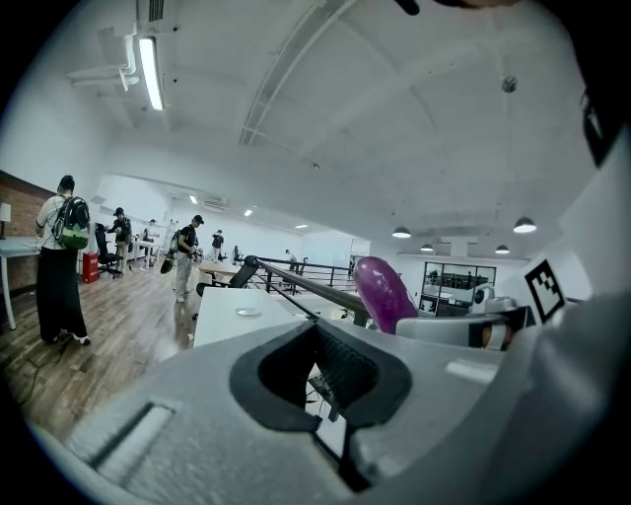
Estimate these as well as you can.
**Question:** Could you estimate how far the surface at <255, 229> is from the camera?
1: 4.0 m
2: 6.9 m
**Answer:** 2

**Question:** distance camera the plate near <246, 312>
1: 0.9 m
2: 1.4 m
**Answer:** 1

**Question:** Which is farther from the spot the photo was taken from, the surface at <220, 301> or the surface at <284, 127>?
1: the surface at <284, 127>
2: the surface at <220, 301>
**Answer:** 1

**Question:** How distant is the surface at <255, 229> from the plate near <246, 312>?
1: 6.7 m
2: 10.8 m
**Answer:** 1

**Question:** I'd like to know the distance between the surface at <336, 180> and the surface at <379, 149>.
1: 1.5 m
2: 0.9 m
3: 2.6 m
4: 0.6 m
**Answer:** 1

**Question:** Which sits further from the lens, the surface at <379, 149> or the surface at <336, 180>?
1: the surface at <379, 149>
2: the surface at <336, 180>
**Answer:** 2

